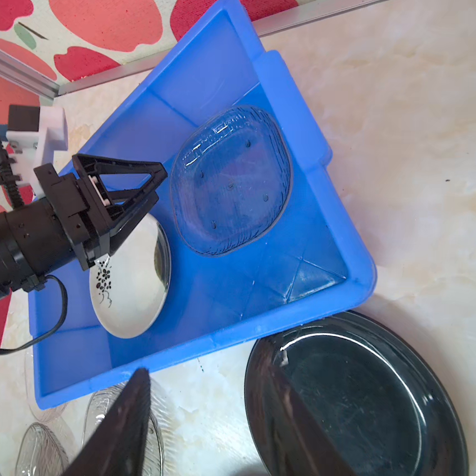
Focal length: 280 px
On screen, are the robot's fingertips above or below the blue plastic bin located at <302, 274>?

below

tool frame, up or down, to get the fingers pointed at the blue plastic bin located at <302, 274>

down

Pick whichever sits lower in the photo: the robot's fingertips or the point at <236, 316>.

the robot's fingertips

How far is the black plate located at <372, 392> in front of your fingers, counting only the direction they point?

7.1 cm

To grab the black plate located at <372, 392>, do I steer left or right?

right

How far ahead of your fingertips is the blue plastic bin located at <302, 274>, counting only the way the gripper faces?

14.4 cm

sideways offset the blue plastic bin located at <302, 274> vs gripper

9.1 cm to the right

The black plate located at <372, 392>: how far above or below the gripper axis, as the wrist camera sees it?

11.4 cm down

